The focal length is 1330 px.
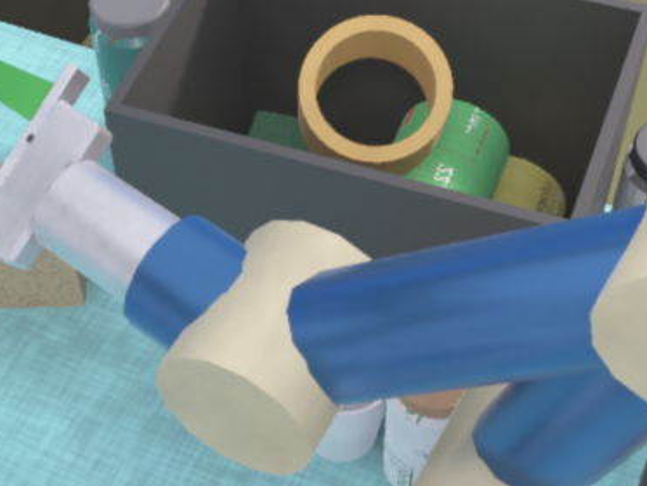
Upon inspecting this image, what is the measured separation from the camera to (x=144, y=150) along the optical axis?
846 millimetres

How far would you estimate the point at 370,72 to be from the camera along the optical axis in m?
1.002

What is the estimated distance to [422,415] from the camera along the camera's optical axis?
32.21 inches

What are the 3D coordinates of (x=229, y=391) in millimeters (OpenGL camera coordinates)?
(-42, -66, -589)

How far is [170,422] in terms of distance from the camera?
3.089ft

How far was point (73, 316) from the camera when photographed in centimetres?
100.1

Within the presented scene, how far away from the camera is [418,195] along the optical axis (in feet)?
2.584

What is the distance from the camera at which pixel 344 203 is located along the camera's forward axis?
2.681 ft

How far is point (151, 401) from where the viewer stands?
953 mm

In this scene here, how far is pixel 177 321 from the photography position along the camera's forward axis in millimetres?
617
